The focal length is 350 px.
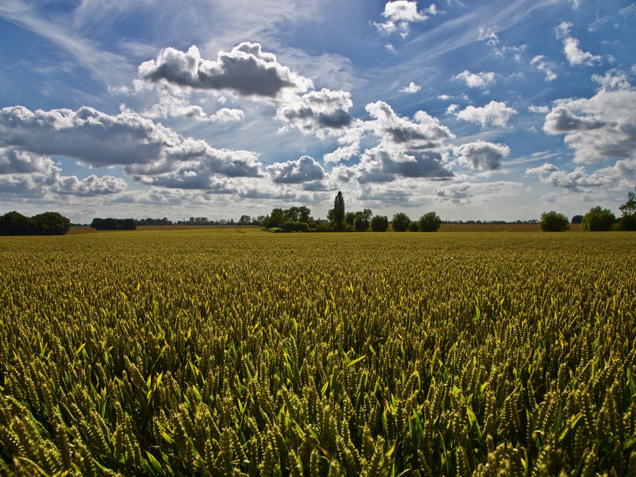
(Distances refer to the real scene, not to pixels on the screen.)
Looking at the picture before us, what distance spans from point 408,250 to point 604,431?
461 inches

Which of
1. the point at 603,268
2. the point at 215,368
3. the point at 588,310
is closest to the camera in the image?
the point at 215,368

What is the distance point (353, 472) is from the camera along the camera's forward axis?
114 cm

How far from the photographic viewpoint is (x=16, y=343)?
2.40 m

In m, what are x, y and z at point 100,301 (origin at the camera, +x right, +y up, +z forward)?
(-2.42, -0.70, 3.77)

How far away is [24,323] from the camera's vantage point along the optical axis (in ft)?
9.46

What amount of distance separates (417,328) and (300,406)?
1662mm

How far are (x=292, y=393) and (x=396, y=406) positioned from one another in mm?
449

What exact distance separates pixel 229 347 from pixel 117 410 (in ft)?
3.39

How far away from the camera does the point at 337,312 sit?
11.3 feet

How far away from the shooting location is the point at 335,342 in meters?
2.60

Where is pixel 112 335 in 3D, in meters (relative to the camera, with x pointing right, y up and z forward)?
(-1.54, -0.73, 2.53)

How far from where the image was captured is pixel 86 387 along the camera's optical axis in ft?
5.66

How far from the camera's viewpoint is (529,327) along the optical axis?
9.08 ft

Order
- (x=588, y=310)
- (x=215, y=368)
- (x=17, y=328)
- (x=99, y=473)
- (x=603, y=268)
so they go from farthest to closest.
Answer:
(x=603, y=268) > (x=588, y=310) > (x=17, y=328) > (x=215, y=368) > (x=99, y=473)

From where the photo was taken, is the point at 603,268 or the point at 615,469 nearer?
the point at 615,469

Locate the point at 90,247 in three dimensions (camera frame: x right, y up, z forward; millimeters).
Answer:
(-10889, -451, 16150)

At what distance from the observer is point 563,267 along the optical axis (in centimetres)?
707

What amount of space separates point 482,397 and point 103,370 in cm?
202

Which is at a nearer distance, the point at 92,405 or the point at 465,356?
the point at 92,405

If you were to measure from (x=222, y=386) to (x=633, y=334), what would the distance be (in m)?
3.01

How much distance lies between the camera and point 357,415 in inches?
64.8
